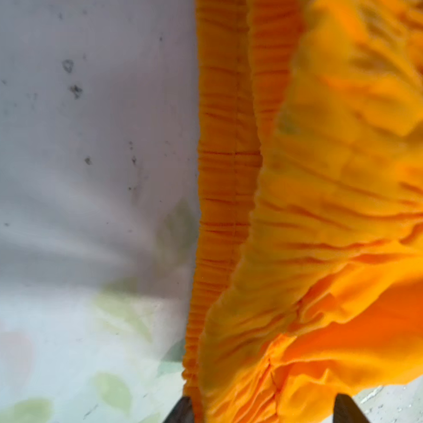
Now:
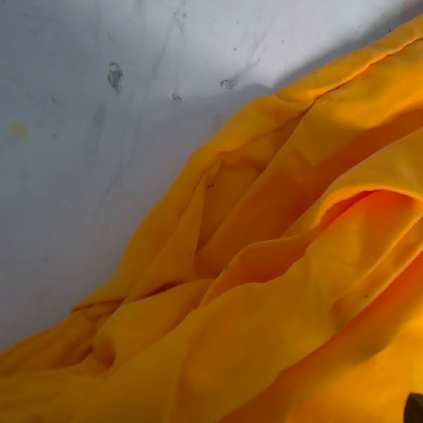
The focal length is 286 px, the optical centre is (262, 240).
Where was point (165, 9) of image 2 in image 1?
out of view
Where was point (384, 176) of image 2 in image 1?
out of view
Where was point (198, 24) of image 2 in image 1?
out of view
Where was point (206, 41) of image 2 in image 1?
out of view
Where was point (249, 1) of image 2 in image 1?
out of view
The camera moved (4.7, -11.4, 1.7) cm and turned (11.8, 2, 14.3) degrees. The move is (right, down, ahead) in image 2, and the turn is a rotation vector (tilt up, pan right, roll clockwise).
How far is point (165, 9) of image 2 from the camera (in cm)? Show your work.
Match in image 1: out of view, so can't triangulate
Depth by eye: about 10.4 cm
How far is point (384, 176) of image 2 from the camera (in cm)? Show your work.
Match in image 1: out of view, so can't triangulate
Depth by eye: about 11.2 cm
